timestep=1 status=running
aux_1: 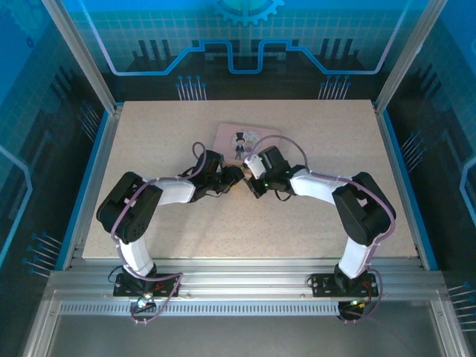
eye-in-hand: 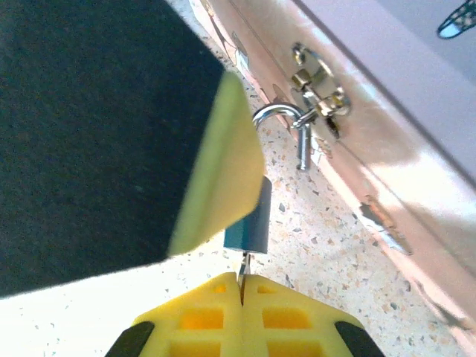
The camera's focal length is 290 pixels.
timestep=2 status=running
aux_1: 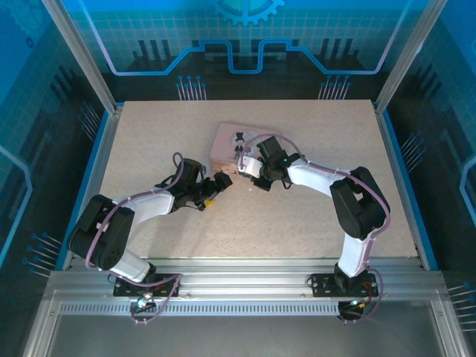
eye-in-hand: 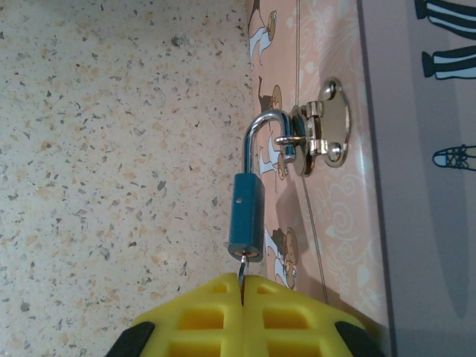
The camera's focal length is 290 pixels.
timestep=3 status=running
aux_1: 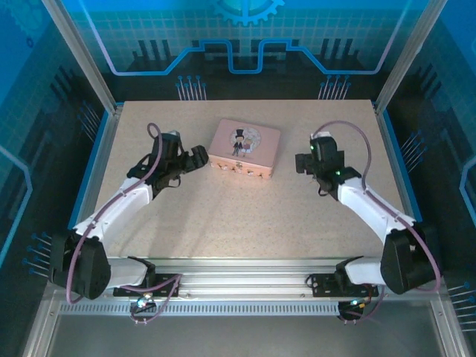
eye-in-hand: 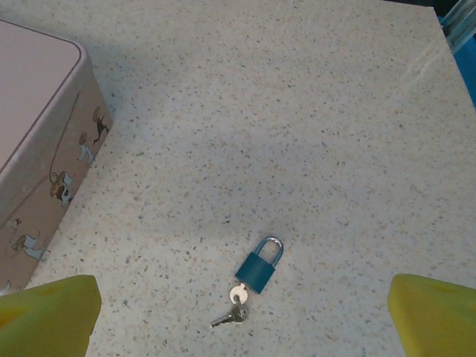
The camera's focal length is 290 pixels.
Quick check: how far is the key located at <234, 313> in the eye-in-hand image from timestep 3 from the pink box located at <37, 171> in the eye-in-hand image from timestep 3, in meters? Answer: 0.173 meters
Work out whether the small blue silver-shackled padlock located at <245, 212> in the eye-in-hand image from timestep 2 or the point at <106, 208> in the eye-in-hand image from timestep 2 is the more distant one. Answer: the point at <106, 208> in the eye-in-hand image from timestep 2
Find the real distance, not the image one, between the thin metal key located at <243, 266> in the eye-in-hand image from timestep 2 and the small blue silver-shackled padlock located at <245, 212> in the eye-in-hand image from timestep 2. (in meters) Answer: 0.017 meters
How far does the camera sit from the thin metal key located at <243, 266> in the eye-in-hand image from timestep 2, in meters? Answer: 0.090 meters
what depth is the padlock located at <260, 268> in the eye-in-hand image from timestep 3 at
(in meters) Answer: 0.235 meters
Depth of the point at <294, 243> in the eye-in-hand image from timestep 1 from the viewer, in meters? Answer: 0.137 meters
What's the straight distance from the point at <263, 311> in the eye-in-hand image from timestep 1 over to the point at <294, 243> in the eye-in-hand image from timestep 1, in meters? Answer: 0.071 meters
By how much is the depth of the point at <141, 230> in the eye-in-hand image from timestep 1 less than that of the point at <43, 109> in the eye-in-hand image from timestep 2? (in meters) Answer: 0.081 meters
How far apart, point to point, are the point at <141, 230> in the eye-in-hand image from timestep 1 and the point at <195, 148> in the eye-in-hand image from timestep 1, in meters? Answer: 0.016 meters
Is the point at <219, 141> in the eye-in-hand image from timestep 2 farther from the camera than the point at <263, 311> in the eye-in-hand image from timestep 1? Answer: yes
